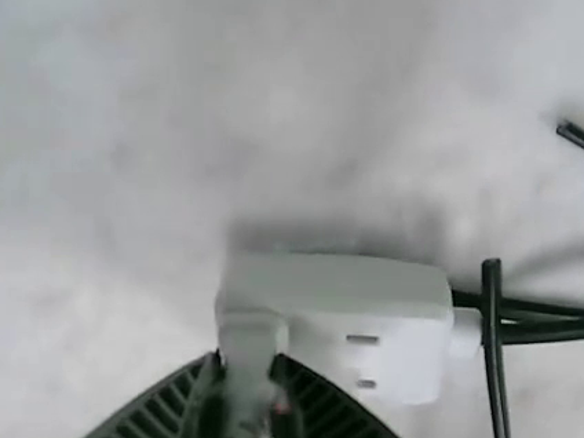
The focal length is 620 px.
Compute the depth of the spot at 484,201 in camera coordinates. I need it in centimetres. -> approx. 15cm
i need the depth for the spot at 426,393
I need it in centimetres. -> approx. 15cm
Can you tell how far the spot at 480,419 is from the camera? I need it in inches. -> approx. 7in
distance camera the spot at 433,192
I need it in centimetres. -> approx. 15cm
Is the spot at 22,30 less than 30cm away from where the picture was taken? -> yes
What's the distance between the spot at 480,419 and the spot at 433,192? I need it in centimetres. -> approx. 7cm
